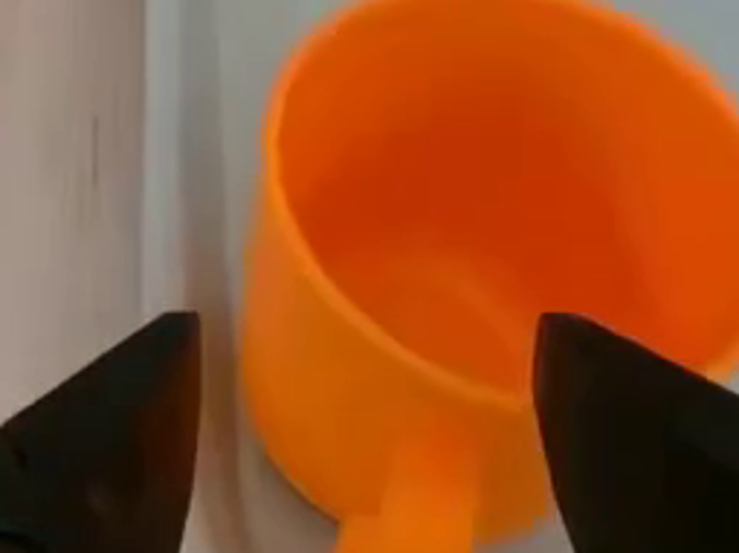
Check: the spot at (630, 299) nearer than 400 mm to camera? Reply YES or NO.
YES

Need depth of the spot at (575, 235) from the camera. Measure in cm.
21.2 cm

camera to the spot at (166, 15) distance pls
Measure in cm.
28.1 cm

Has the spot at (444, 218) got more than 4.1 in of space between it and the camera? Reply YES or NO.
YES

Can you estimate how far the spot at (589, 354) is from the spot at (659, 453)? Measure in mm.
17 mm

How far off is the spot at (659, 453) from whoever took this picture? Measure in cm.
8.0 cm

